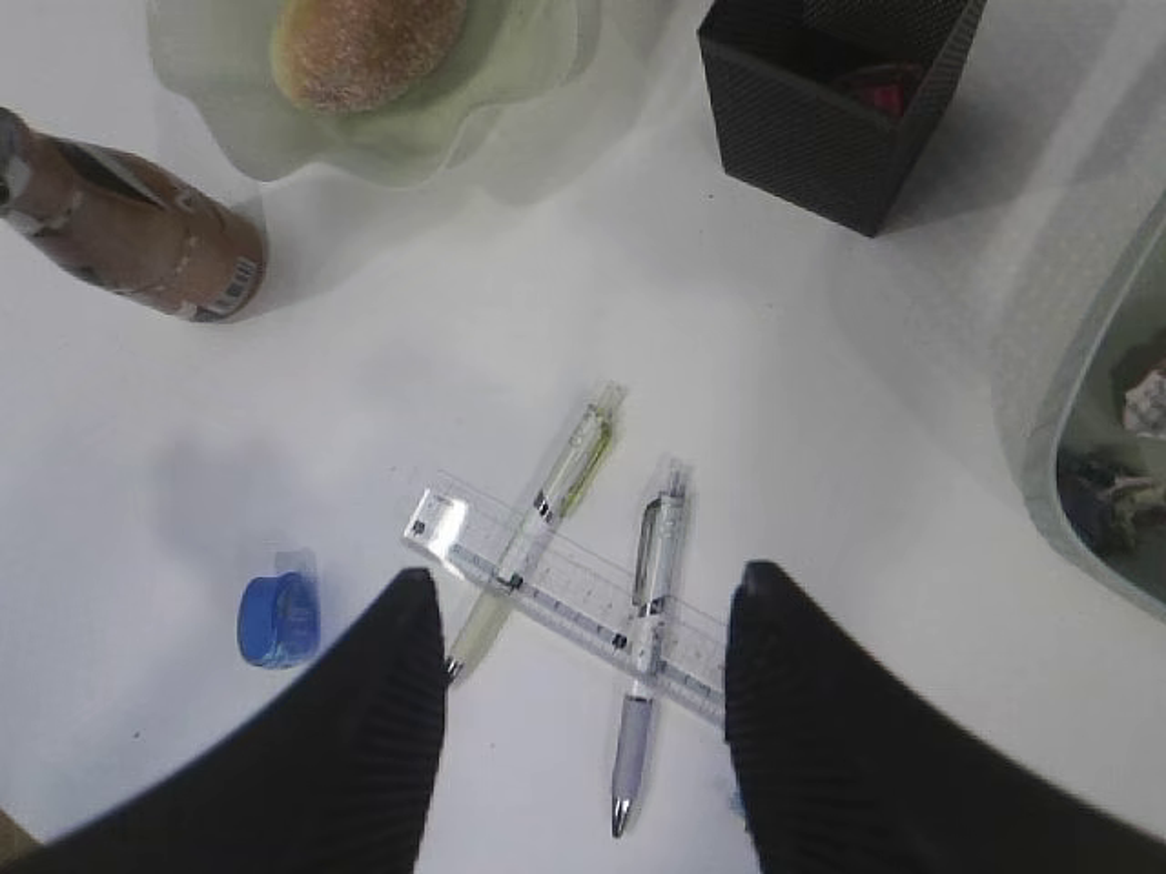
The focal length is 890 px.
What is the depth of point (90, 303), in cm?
46.3
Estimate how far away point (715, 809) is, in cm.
35.6
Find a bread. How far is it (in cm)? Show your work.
Location: (347, 55)
Edges: (272, 57), (443, 57)
Size in the image = 443 - 272 = 171 px
True size ~ 7.5 cm
Depth = focal length * true size / size in the image = 890 * 7.5 / 171 = 39.0 cm
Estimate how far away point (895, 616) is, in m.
0.351
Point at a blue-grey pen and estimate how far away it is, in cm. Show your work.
Location: (658, 559)
Edges: (624, 830), (667, 487)
Size in the image = sqrt((667 - 624)**2 + (830 - 487)**2) = 346 px
True size ~ 13.8 cm
Depth = focal length * true size / size in the image = 890 * 13.8 / 346 = 35.5 cm
